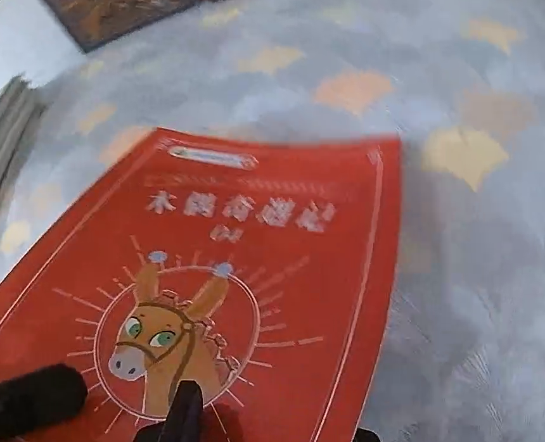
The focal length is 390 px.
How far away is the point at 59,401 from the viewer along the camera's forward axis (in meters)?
0.100

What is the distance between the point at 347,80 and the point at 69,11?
17.31 inches

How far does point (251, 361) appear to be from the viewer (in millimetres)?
122

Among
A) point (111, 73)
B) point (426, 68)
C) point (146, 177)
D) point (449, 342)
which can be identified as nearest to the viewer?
point (449, 342)

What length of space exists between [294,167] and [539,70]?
0.697 ft

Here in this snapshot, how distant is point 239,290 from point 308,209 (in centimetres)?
5.4

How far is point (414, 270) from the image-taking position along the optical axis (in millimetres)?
184

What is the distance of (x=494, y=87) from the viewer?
23.2cm

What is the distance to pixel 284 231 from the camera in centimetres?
17.0

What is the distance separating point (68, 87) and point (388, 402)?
532 millimetres

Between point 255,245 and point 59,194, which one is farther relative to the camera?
point 59,194

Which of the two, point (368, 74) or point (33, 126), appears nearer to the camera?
point (368, 74)

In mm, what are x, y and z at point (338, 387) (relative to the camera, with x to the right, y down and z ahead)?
(20, 49, 109)

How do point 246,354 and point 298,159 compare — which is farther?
point 298,159

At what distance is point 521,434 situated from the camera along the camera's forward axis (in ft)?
0.418

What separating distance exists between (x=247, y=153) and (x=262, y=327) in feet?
0.390

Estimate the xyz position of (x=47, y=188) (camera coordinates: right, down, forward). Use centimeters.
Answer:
(-21.8, -4.1, 33.9)

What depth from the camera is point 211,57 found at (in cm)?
36.0

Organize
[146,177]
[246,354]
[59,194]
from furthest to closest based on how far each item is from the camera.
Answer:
1. [59,194]
2. [146,177]
3. [246,354]

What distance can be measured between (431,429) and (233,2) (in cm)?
48.1

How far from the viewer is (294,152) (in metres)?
0.220

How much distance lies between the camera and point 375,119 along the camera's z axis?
0.244 meters

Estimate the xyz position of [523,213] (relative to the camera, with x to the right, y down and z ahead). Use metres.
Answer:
(0.135, -0.010, 0.180)
